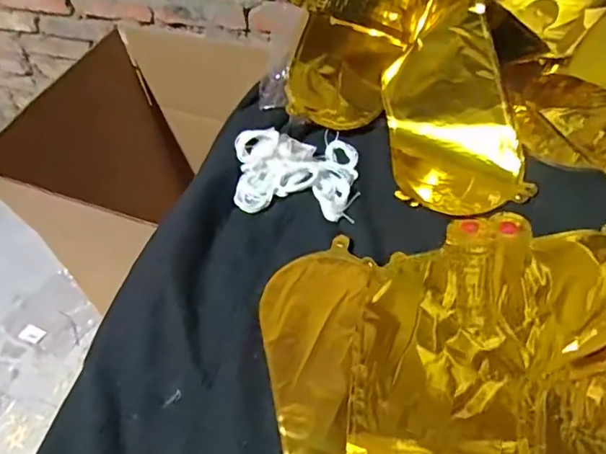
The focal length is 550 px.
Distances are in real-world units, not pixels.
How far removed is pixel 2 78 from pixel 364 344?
1508 mm

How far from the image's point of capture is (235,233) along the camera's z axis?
0.54m

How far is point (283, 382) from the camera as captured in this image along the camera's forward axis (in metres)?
0.44

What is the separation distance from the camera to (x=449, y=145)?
0.57 m

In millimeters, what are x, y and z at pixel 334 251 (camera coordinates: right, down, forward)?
(29, 23, 506)

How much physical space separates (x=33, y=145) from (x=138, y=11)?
1.325 feet

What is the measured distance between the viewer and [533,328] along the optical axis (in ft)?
1.43

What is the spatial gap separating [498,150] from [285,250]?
0.764 feet

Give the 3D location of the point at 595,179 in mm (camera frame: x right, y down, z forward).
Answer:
(279, -46, 527)

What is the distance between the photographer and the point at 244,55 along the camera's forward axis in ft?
3.93

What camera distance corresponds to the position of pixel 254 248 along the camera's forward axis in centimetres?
52.8

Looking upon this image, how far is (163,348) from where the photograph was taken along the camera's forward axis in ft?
1.54

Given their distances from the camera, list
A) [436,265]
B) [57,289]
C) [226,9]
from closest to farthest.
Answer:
[436,265] < [226,9] < [57,289]

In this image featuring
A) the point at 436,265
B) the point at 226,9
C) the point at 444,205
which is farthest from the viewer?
the point at 226,9

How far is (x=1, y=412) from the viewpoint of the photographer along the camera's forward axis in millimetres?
1229

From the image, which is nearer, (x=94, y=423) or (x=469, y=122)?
(x=94, y=423)

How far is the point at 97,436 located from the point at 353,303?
8.93 inches

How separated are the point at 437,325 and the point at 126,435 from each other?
258 millimetres

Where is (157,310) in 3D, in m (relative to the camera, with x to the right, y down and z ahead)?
(-0.130, 0.075, 0.494)

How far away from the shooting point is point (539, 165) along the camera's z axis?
0.55 m

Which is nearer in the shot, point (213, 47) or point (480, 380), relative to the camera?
point (480, 380)

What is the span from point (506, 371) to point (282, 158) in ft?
0.95

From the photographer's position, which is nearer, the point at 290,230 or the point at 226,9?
the point at 290,230
